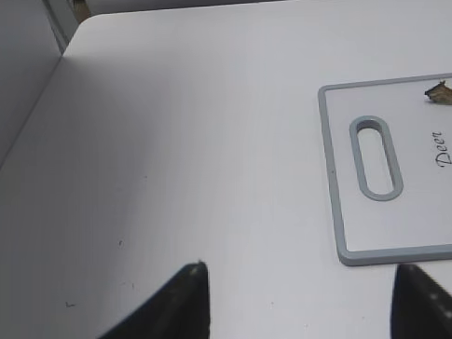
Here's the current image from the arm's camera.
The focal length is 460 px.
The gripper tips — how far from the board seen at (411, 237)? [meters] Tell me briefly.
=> Something like 0.283 meters.
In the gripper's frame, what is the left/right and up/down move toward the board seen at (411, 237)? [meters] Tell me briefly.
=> Go 0.097 meters to the right and 0.111 meters down.
